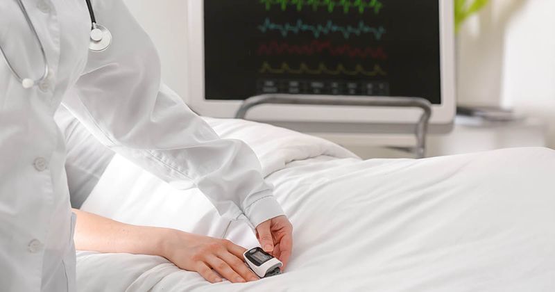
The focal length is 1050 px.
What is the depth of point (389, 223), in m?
2.095
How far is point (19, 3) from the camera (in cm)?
200.2
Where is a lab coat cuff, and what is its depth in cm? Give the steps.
Location: (263, 209)
Opposite edges: (248, 218), (277, 201)
Apparent size = sqrt((277 - 248)^2 + (218 - 201)^2) = 34 px
True size ≈ 7.1 cm
Distance from the camera = focal length * true size / apparent size = 1050 * 7.1 / 34 = 219.3 cm
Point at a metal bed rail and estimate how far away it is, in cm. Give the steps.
Location: (352, 102)
Opposite edges: (246, 99), (428, 120)
Apparent size = sqrt((428 - 246)^2 + (120 - 99)^2) = 183 px
True size ≈ 58.7 cm
Distance from the camera = focal length * true size / apparent size = 1050 * 58.7 / 183 = 336.8 cm
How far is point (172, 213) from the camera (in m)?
2.391
